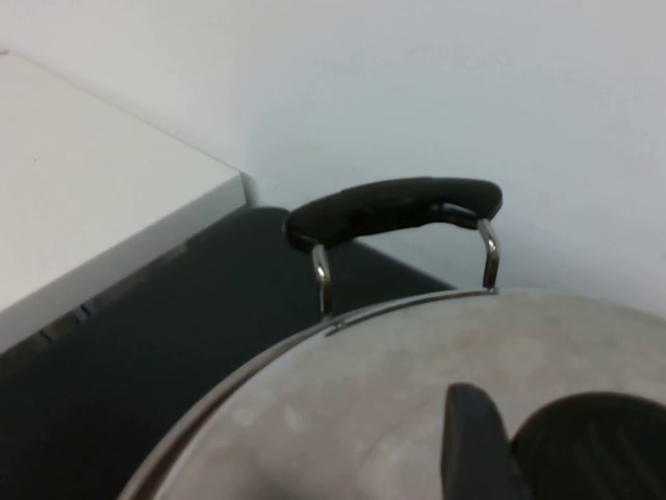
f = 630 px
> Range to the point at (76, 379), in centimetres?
36.6 cm
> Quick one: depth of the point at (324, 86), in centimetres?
43.7 cm
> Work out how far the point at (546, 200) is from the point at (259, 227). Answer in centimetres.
20.2 cm
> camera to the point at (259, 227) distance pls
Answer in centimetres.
46.2 cm
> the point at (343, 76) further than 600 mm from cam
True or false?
false
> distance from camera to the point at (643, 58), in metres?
0.289 m
